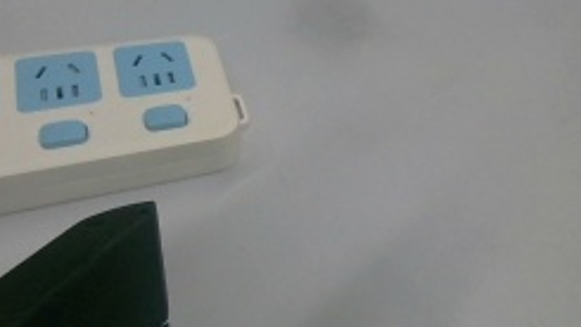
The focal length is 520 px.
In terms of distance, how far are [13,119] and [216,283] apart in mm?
111

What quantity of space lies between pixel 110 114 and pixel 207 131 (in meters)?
0.043

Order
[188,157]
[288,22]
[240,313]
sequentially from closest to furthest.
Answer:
1. [240,313]
2. [188,157]
3. [288,22]

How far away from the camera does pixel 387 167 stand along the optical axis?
0.276 m

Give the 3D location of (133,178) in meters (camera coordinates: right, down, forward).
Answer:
(-0.070, 0.007, 0.249)

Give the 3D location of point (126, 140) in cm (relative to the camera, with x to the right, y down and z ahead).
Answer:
(-7.0, -1.0, 23.7)

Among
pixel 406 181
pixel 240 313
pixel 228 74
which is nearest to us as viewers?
pixel 240 313

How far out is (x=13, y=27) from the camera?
12.43 inches

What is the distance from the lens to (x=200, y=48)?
0.274 meters

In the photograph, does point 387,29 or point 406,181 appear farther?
point 387,29

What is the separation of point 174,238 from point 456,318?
0.136m

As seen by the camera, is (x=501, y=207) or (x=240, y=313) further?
(x=501, y=207)

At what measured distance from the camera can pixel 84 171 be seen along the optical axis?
0.235 metres

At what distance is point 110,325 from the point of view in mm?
75

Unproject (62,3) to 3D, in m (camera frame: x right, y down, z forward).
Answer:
(-0.132, -0.094, 0.330)

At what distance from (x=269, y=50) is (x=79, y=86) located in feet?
0.367

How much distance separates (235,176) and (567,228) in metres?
0.179

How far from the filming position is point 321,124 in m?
0.290

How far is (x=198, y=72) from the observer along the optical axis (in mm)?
264

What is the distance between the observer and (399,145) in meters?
0.285

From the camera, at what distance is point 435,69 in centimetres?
32.3

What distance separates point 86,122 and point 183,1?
131 mm

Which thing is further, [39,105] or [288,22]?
[288,22]
